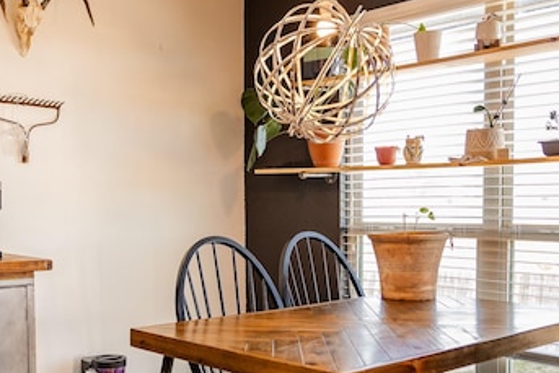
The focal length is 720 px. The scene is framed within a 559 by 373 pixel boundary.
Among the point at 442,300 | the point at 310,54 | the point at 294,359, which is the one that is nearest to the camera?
the point at 294,359

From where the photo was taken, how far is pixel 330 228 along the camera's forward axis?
388 centimetres

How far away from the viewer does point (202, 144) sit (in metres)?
4.10

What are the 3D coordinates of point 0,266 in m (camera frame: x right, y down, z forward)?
(-1.06, 0.30, 2.65)

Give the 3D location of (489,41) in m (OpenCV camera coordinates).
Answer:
(0.83, -0.58, 3.06)

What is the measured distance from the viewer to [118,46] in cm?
370

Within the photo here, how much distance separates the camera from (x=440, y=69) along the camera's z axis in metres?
3.36

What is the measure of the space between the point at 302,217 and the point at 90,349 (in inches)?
52.9

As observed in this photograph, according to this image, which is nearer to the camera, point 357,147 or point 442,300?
point 442,300

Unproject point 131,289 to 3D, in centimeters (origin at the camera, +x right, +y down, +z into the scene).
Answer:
(-78, 54, 371)

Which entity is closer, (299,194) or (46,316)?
(46,316)

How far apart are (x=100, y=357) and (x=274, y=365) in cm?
180

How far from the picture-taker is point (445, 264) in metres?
3.43

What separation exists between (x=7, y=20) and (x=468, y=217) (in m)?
2.26

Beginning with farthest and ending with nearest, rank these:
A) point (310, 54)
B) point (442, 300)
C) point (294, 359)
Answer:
point (310, 54), point (442, 300), point (294, 359)

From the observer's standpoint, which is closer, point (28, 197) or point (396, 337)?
point (396, 337)

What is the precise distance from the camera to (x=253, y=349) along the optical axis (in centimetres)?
196

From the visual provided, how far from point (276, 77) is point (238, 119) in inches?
84.7

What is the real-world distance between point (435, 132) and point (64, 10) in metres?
1.85

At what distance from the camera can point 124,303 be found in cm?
368

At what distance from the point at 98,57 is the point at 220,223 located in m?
1.17

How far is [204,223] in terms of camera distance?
4083mm

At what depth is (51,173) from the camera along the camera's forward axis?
11.1 ft
